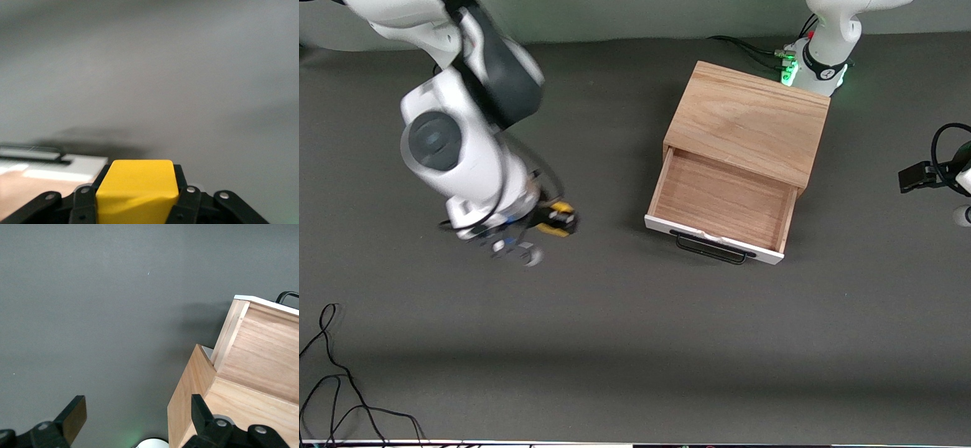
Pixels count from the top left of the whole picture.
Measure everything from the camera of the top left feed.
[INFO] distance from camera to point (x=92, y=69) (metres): 0.460
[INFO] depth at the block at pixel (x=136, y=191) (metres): 0.104
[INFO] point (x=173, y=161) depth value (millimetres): 502
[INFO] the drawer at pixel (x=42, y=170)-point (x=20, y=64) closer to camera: drawer at pixel (x=42, y=170)
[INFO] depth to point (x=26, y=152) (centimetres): 43.4
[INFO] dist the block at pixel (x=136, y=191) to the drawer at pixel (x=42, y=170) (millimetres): 350
